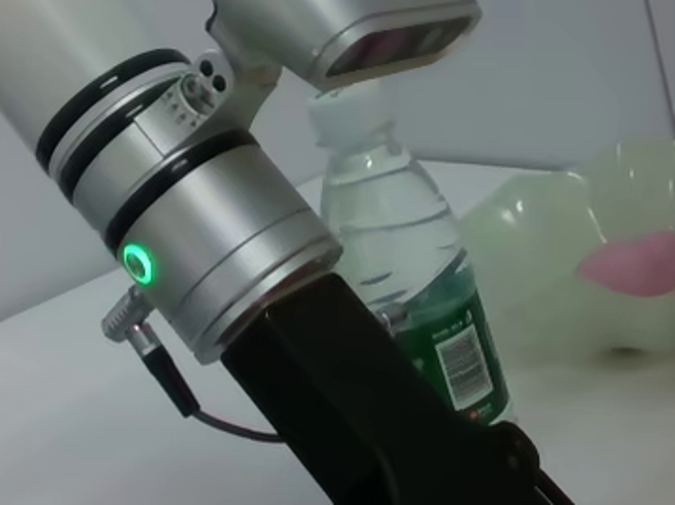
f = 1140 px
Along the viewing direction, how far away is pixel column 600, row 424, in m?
About 0.513m
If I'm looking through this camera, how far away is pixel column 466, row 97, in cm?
About 95.2cm
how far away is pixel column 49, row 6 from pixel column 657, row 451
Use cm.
About 30.2cm
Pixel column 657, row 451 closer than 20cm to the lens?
No
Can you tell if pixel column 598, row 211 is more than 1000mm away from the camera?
No
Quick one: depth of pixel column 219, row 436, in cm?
About 62.5cm
